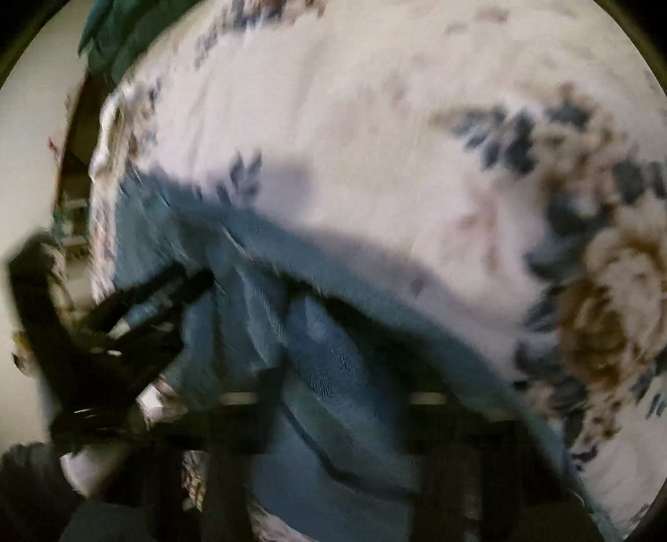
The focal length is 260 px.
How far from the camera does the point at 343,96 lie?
0.412ft

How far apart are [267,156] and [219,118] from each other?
8.2cm

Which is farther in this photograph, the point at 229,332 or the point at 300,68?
the point at 229,332

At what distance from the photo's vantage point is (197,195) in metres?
0.206

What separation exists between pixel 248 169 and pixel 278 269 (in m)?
0.078

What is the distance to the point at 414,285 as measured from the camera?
127mm

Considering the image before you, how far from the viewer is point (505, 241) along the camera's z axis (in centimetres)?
10.0

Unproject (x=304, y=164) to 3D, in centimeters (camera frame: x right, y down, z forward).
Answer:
(-1.7, -7.1, 14.7)

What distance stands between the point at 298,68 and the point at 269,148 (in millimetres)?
66

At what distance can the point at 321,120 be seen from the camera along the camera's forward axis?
136mm

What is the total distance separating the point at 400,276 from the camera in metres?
0.130

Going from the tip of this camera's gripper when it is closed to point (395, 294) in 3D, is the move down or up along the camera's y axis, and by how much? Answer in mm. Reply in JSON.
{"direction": "up", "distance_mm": 30}

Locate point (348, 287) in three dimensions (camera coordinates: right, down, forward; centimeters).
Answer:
(0.8, 0.3, 14.5)

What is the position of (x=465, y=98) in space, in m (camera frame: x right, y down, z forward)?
(0.066, -0.092, 0.094)

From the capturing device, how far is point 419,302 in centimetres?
12.7

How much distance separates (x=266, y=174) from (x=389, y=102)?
9.3cm

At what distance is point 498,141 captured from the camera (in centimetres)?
9.2

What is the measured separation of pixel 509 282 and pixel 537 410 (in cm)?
7.9

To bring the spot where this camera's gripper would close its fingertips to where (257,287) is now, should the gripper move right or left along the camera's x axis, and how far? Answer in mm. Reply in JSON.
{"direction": "left", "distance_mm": 53}

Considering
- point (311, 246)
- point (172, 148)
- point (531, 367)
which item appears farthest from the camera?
point (172, 148)

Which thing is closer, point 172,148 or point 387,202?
point 387,202

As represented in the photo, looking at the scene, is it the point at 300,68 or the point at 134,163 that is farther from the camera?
the point at 134,163

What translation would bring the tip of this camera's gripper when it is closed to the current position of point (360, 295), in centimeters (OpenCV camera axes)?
(1.4, -2.9, 1.3)

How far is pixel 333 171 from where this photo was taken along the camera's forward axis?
0.454ft

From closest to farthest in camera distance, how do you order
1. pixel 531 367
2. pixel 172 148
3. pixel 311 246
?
1. pixel 531 367
2. pixel 311 246
3. pixel 172 148

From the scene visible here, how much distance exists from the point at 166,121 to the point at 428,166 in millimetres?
318

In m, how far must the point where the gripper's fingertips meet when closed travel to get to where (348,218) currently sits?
0.072
